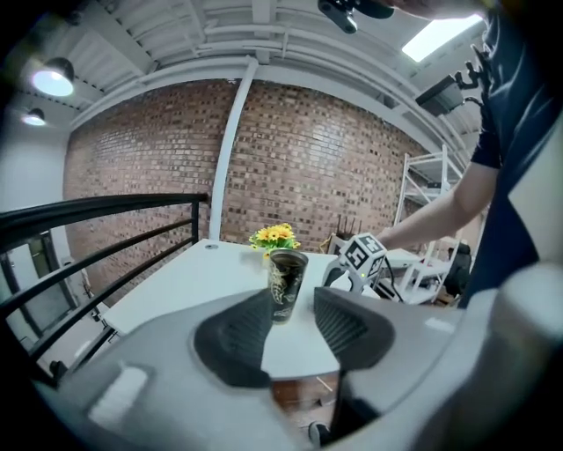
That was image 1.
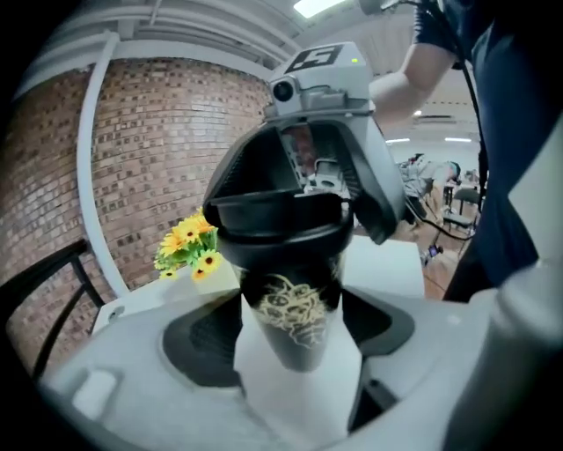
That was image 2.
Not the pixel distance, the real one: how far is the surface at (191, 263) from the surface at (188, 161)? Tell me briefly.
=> Straight line: 0.95 meters.
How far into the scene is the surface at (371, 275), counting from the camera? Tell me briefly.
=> 0.24 meters.
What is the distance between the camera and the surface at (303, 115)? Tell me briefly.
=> 0.10 meters or so.
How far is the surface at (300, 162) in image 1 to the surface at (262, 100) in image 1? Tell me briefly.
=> ~0.77 meters
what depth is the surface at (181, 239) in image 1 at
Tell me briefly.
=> Approximately 1.21 meters.
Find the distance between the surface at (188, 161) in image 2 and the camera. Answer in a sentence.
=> Its depth is about 0.79 meters.
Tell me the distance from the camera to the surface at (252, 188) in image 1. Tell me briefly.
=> Roughly 1.22 meters.
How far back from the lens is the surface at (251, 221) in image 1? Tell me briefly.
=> 1.28 meters or so.
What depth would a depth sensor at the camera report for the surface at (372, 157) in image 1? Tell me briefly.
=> 1.26 meters, roughly.
